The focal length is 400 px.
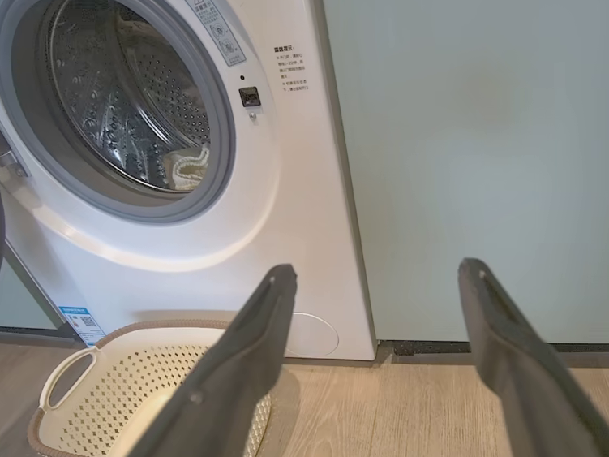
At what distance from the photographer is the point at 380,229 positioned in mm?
511

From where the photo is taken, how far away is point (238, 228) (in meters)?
0.59

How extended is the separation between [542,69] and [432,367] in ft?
1.64

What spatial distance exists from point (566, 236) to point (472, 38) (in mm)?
268

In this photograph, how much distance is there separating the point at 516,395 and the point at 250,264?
0.56 meters

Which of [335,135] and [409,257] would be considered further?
[409,257]

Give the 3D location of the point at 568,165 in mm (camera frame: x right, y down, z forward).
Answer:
(292, -71, 398)

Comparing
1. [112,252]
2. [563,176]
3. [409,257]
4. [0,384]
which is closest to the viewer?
[563,176]

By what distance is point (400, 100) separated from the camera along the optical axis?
0.41 m

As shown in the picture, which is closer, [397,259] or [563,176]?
[563,176]

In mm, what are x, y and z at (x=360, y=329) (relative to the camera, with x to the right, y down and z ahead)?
(87, 161, 629)

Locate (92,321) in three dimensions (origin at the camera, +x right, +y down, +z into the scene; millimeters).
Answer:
(-391, 174, 814)

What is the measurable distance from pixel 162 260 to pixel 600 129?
2.071 ft

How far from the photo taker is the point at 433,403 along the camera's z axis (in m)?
0.60

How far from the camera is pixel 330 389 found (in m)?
0.67

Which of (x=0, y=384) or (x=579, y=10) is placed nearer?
(x=579, y=10)

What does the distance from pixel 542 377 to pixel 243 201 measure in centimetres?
52.1

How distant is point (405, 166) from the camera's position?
0.45 metres

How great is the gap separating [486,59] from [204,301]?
0.55m

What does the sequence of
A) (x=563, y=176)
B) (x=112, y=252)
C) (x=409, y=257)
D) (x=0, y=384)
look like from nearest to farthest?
(x=563, y=176), (x=409, y=257), (x=112, y=252), (x=0, y=384)

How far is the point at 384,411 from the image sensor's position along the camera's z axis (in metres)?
0.61

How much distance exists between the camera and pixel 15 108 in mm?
581

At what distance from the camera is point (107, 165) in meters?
0.70
